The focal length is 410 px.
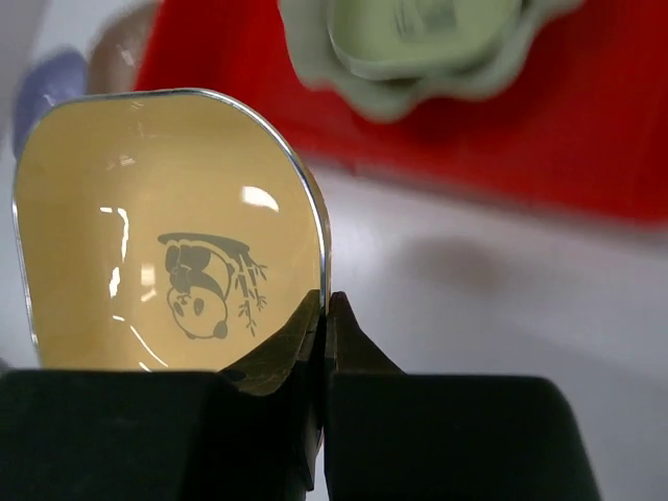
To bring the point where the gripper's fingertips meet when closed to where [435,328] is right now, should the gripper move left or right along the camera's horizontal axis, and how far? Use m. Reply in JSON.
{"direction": "right", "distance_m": 0.077}

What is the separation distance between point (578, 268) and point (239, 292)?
0.232m

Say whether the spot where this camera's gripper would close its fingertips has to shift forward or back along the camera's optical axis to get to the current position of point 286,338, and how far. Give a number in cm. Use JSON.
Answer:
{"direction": "back", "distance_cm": 5.3}

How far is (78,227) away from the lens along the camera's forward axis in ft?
0.606

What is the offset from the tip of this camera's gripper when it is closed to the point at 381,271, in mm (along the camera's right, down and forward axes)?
(37, 1, 189)

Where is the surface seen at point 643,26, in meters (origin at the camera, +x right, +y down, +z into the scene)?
(0.206, -0.152, 0.278)

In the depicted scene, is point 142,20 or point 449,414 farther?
point 142,20

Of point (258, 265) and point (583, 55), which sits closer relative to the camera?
point (258, 265)

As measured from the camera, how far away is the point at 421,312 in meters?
0.321

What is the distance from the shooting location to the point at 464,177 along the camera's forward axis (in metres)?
0.316

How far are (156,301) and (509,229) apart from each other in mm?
241

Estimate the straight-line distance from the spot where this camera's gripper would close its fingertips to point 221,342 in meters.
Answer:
0.063

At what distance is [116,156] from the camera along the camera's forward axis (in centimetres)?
17.7

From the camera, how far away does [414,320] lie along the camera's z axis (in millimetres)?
322

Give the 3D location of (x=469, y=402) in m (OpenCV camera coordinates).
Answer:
(0.010, 0.012, 0.032)

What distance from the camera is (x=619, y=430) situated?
261 millimetres

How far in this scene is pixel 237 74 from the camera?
1.390 ft

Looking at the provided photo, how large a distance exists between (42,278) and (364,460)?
198 mm

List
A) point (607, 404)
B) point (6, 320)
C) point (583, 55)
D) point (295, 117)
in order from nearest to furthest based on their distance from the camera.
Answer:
point (607, 404) < point (583, 55) < point (295, 117) < point (6, 320)

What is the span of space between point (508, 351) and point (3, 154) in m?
0.720

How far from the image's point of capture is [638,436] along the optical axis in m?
0.257

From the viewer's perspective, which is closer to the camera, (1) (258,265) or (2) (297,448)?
(2) (297,448)

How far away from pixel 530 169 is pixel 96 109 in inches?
10.69

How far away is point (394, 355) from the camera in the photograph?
12.84 inches

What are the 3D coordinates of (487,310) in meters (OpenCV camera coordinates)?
(0.107, 0.046, 0.301)

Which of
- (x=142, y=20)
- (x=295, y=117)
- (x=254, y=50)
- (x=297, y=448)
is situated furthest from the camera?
(x=142, y=20)

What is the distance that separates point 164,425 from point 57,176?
7.19 inches
